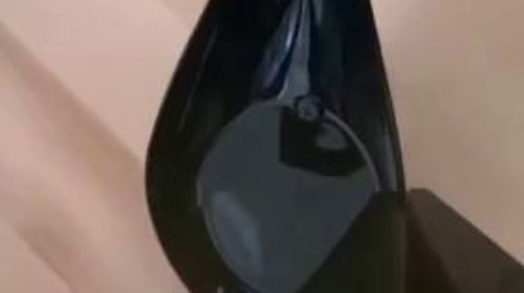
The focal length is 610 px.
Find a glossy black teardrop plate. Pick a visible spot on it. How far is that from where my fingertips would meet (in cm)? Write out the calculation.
Where the fingertips would meet: at (404, 217), depth ≈ 10.9 cm
Glossy black teardrop plate: at (274, 147), depth ≈ 11.1 cm
Ahead = object depth − fingertip depth = 11.1 − 10.9 = 0.2 cm
Right of the fingertips ≈ -2.4 cm
Down from the fingertips ≈ -1.2 cm
Straight-line distance = √(ahead² + right² + down²) = √(0.2² + (-2.4)² + (-1.2)²) = 2.7 cm
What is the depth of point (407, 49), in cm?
15.4
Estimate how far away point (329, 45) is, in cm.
10.5
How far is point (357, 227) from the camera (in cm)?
8.7
